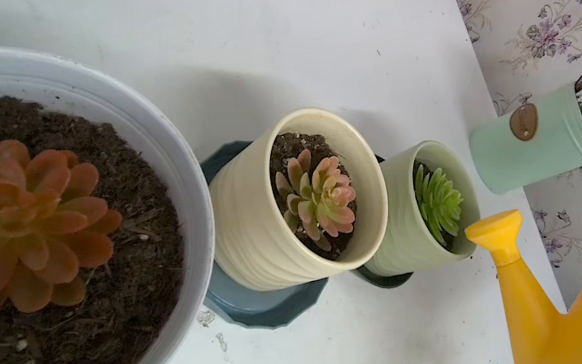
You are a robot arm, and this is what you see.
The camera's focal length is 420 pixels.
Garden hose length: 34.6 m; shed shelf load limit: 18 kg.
Prompt: distance from the spot at pixel [72, 188] to the spot at pixel [305, 297], in centimeters?
Response: I get 20 centimetres.

Prompt: Find the distance between the spot at pixel [294, 191] and the camera. (in centimeters)
Response: It's about 28 centimetres away.

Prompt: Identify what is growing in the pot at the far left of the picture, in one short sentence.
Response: It is a reddish-orange succulent.

Prompt: Measure the white pot at [170, 152] to the spout at [500, 236], straight line. (in centimeters)
Response: Close to 23 centimetres.

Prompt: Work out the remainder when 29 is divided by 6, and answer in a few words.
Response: The remainder is 5

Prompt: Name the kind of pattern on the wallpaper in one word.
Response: Floral

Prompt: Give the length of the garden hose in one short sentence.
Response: The garden hose is 34.6 m long.

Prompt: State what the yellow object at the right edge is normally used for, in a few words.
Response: Watering plants

Prompt: Is it the case that the spout at [500, 236] is closer to the camera than the white pot at [170, 152]?
Response: no

